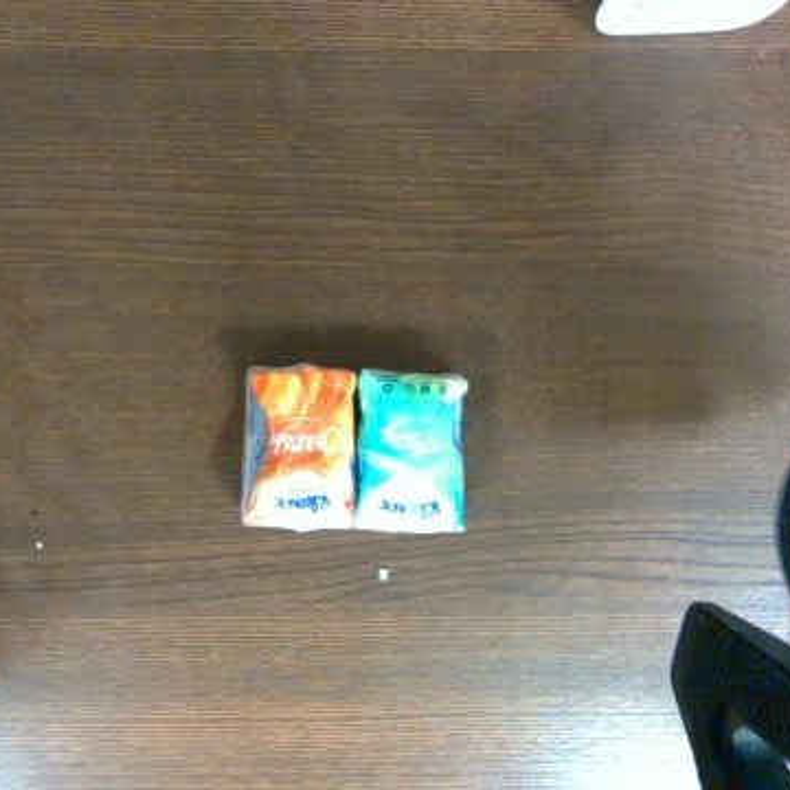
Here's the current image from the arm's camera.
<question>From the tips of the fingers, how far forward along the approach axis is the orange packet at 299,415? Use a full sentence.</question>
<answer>Projected onto the approach axis, the distance from the fingertips to the orange packet at 299,415 comes to 21.9 cm.</answer>
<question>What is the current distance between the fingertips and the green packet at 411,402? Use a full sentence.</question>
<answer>The gap from the gripper tips to the green packet at 411,402 is around 23.5 cm.</answer>
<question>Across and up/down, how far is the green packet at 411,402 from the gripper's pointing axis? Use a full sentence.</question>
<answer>The in-plane displacement from the gripper axis to the green packet at 411,402 amounts to 3.8 cm to the right and 7.3 cm down.</answer>
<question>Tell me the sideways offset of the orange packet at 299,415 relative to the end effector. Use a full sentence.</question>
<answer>Centering the tool tip on the orange packet at 299,415 calls for a sideways translation of 1.3 cm to the left.</answer>
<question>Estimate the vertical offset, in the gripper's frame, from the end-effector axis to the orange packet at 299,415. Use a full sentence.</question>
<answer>In the end effector's frame, the vertical correction needed to align with the orange packet at 299,415 is 8.0 cm down.</answer>
